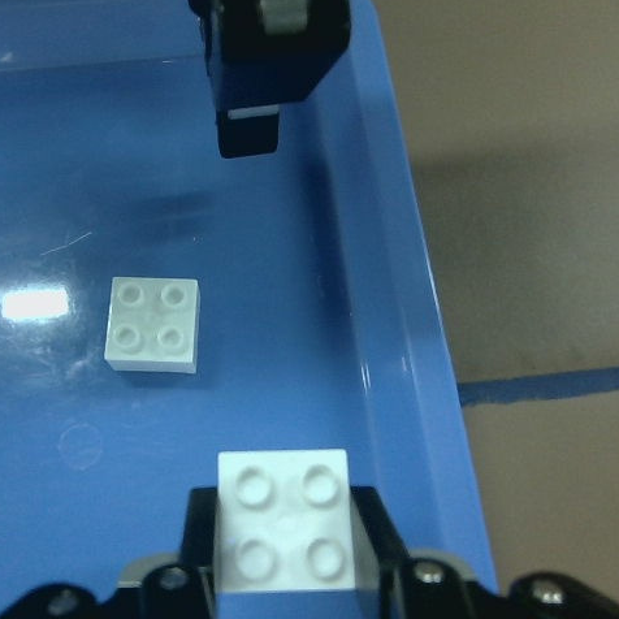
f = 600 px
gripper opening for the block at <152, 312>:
33 millimetres
